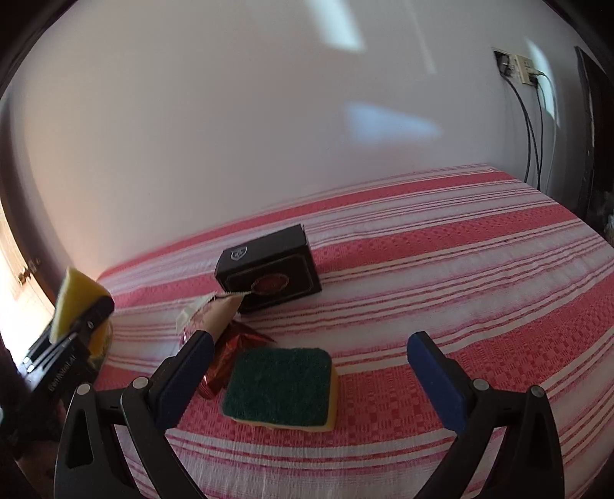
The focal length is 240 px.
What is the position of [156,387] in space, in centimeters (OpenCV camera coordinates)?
(-5.3, 4.3, 6.1)

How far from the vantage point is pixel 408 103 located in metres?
0.358

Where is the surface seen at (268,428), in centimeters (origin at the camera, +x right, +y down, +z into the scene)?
(-2.8, 11.4, 13.4)

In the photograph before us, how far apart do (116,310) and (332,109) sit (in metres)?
0.566

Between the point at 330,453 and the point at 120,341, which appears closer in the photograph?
the point at 330,453

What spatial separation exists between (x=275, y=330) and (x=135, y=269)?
1.628 feet

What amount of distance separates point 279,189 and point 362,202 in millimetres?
181

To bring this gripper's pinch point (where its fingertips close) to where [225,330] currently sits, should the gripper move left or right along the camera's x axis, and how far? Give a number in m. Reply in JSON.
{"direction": "left", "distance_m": 0.066}

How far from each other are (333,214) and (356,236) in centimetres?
8.9

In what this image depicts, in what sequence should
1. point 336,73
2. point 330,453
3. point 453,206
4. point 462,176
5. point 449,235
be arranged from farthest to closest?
1. point 462,176
2. point 336,73
3. point 453,206
4. point 449,235
5. point 330,453

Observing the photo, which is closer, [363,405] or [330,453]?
[330,453]

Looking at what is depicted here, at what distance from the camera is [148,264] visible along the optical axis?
472mm

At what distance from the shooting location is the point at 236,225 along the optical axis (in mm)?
471

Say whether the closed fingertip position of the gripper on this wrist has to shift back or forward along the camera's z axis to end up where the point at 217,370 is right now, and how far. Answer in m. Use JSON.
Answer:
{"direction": "forward", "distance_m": 0.021}

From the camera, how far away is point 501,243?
0.205 m

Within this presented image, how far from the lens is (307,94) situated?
358mm

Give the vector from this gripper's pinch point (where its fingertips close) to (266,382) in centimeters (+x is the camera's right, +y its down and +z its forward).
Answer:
(-2.8, 3.8, 0.4)

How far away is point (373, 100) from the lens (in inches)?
14.22

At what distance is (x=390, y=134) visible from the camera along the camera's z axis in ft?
1.314

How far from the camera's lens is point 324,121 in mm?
390

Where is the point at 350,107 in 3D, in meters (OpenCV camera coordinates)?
(0.078, -0.296, 0.371)

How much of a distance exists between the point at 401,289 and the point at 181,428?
9.18 inches

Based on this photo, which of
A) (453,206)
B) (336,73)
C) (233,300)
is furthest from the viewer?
(336,73)

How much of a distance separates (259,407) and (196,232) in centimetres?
50.1

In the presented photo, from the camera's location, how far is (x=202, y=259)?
1.281ft

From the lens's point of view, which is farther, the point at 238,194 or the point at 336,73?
the point at 238,194

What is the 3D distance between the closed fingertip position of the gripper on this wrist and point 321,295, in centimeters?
10.3
